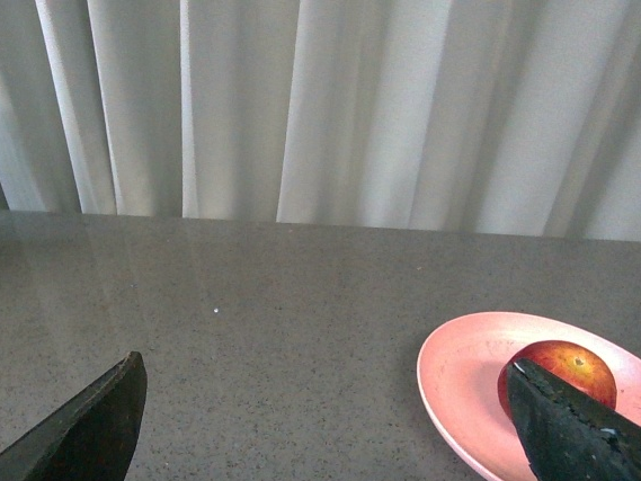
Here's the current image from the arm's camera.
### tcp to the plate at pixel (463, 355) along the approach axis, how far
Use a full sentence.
In the pointing direction, the distance still to close between the jaws and the plate at pixel (463, 355) is 275 millimetres.

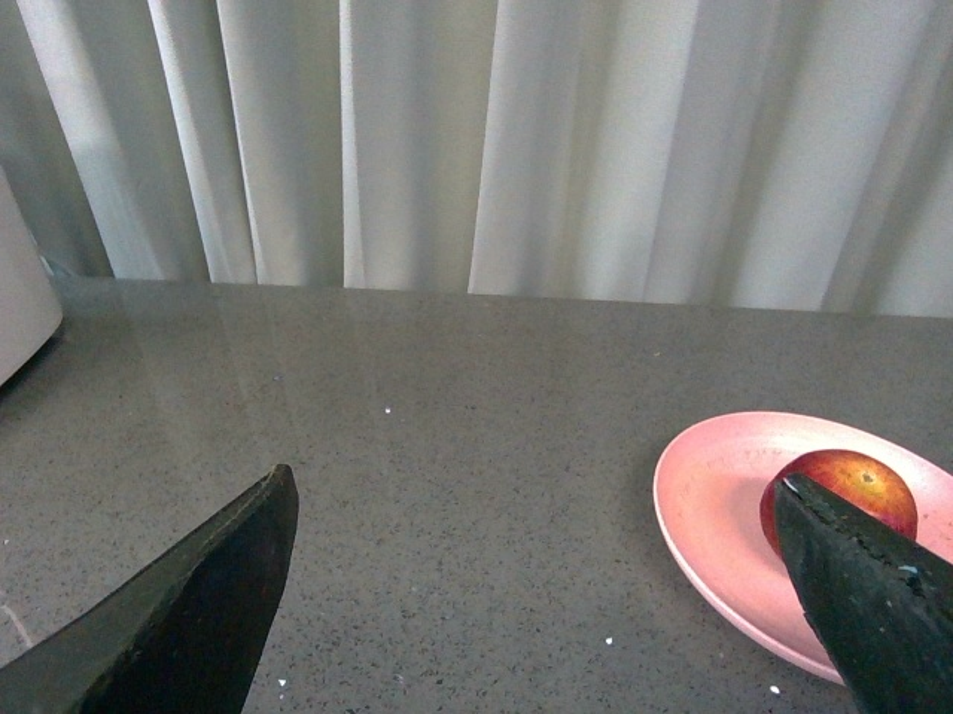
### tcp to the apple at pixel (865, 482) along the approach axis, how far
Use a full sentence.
In the pointing direction, the distance still to close between the jaws and the apple at pixel (865, 482) is 184 millimetres.

